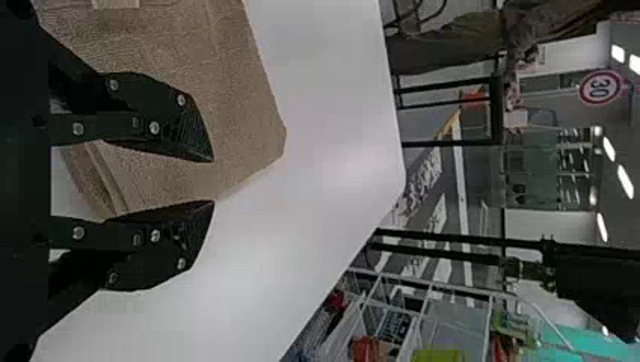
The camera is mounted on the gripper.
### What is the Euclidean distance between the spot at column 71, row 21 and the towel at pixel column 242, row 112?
approx. 15.5 centimetres

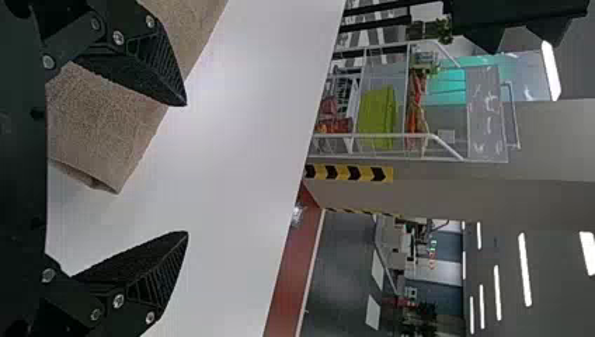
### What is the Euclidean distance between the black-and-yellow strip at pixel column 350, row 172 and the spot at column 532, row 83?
approx. 155.0 centimetres

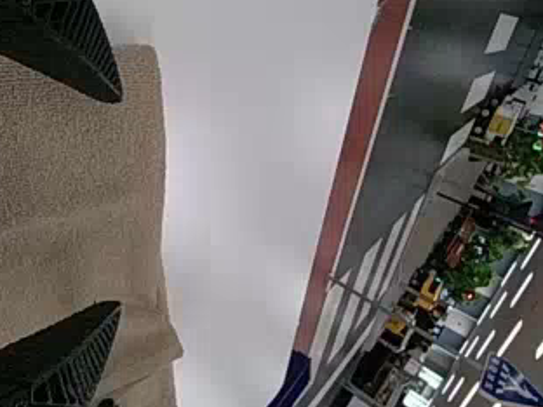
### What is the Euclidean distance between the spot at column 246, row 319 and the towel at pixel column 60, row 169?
approx. 41.9 centimetres

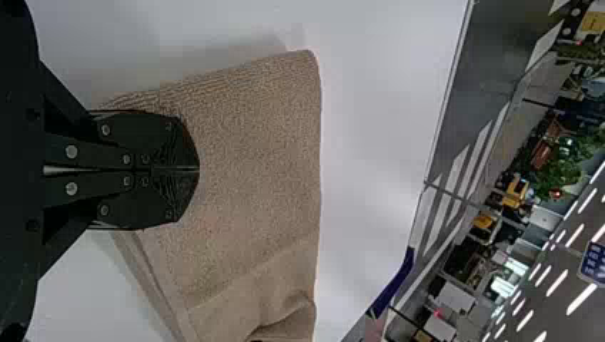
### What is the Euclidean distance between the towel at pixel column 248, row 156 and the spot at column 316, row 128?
approx. 6.9 centimetres

